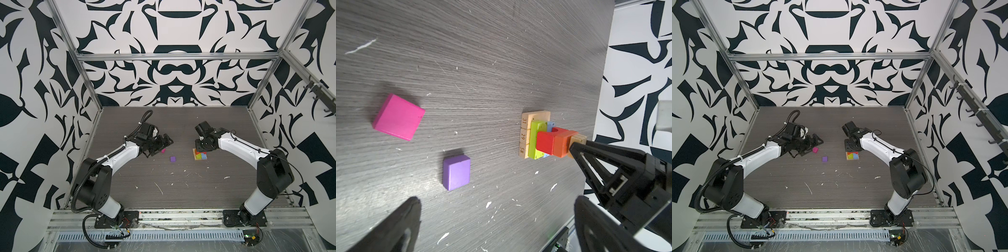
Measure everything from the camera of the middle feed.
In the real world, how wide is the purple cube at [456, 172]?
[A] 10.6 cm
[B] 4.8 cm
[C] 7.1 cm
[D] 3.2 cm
[D]
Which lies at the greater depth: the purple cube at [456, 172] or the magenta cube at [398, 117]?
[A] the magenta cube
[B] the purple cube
[B]
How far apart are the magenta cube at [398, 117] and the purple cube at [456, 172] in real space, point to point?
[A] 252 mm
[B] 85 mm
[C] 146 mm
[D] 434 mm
[B]
